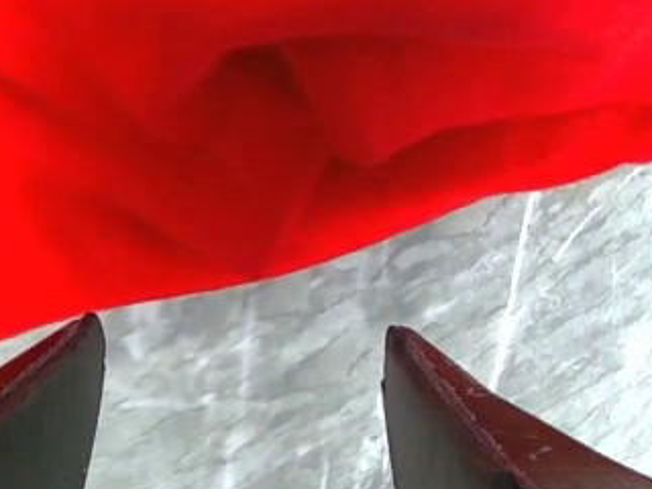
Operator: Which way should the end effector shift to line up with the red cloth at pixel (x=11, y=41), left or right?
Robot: left
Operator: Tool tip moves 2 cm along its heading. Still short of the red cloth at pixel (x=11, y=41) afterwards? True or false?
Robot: true
